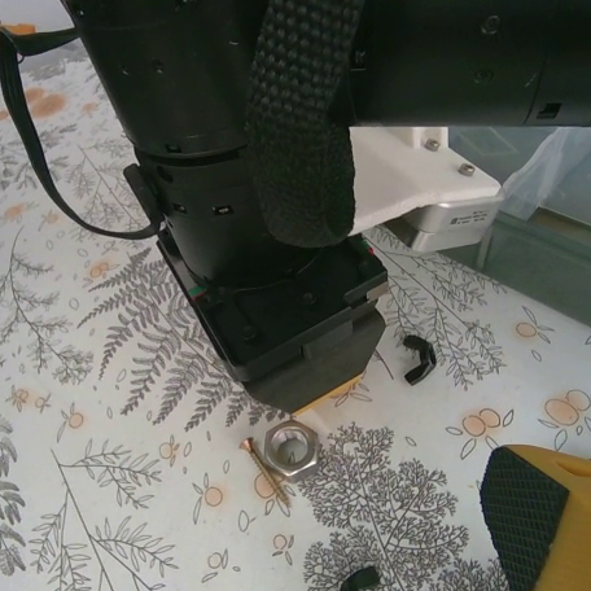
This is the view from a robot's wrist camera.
Q: If this image were projected onto a thin screen and watched from in front of the screen, would the wing nut seen at column 427, row 358 appear to the left or right of the thin screw seen at column 265, row 468?
A: Right
Q: With x counting up from the image's left edge, would assigning the silver hex nut seen at column 290, row 449's x to the wing nut seen at column 427, row 358 by mistake give an x that is too small or too large?
A: Too small
Q: Which of the wing nut seen at column 427, row 358 or the thin screw seen at column 265, row 468 has the larger y coordinate if y increases upward in the image?
A: The wing nut
